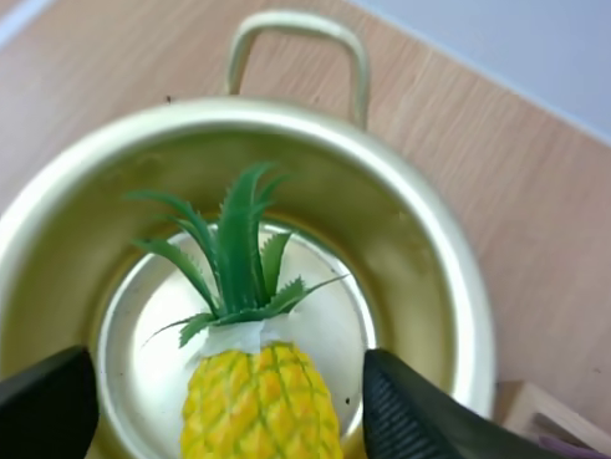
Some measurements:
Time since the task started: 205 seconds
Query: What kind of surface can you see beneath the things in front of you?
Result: It is a light brown surface with a wood grain look.
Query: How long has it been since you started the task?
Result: 205 seconds.
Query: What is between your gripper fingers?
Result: A yellow toy pineapple with green leaves.
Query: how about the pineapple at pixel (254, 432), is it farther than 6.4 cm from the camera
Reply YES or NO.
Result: YES
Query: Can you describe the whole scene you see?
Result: I see a shiny gold-coloured metal pot with a loop handle on a light brown wood-grain surface. A yellow toy pineapple with green leaves is between my dark gripper fingers, over the pot. A piece of something wooden is partly visible at the lower right.
